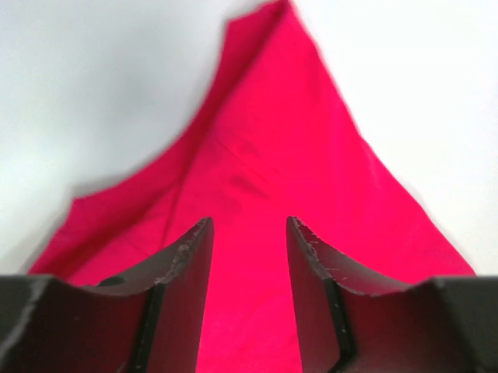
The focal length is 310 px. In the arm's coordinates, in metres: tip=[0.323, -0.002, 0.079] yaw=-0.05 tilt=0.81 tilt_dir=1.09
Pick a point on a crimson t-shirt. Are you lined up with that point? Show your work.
Crimson t-shirt: at (265, 179)
Spot straight below the gripper: (212, 198)
Gap right in the image ≈ 0.042 m
Gap up in the image ≈ 0.010 m
Image right, in the arm's axes = (cos(yaw), sin(yaw)) = (cos(-0.05), sin(-0.05)) = (0.999, -0.050)
Image up, in the arm's axes = (-sin(yaw), cos(yaw)) = (0.050, 0.999)
Move = gap right × image right + gap up × image up = 0.042 × (0.999, -0.050) + 0.010 × (0.050, 0.999) = (0.042, 0.008) m
Target = tip + move = (0.323, -0.002) + (0.042, 0.008) = (0.365, 0.006) m
Distance to move = √(0.042² + 0.008²) = 0.043 m
Lined up (within 0.02 m)? 0.043 ≥ 0.02, so no
